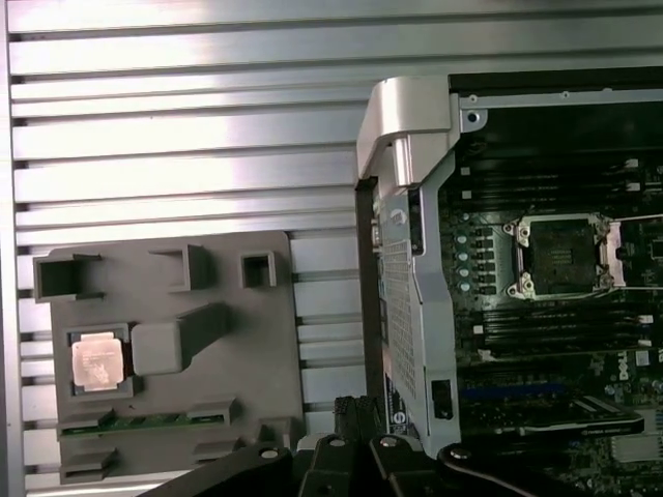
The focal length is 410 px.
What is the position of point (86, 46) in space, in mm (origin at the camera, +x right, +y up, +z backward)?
(-229, 196, -381)

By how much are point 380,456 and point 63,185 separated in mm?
393

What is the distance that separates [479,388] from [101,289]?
349 mm

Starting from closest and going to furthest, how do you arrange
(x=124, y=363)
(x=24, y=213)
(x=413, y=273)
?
1. (x=413, y=273)
2. (x=124, y=363)
3. (x=24, y=213)

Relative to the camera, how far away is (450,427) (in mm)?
208

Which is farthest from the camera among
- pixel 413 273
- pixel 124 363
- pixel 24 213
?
pixel 24 213

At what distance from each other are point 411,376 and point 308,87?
0.907 feet

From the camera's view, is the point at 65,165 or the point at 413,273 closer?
the point at 413,273

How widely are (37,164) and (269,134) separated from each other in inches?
8.62

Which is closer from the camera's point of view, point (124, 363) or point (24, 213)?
point (124, 363)

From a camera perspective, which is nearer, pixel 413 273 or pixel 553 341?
pixel 413 273

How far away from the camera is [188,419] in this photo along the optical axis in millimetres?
349

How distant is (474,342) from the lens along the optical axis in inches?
14.02

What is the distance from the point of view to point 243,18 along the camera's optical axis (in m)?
0.38

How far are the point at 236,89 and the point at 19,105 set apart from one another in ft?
0.67

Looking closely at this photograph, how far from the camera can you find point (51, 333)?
0.37 m

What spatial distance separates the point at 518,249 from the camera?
359 millimetres

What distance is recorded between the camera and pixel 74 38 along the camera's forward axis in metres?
0.38

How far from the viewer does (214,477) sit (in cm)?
9.2

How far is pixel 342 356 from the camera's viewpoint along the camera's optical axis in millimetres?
377

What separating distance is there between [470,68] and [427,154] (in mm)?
225

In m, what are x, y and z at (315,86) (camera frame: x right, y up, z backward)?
(-0.014, 0.157, -0.383)

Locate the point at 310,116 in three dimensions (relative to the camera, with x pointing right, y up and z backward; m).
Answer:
(-0.019, 0.128, -0.382)
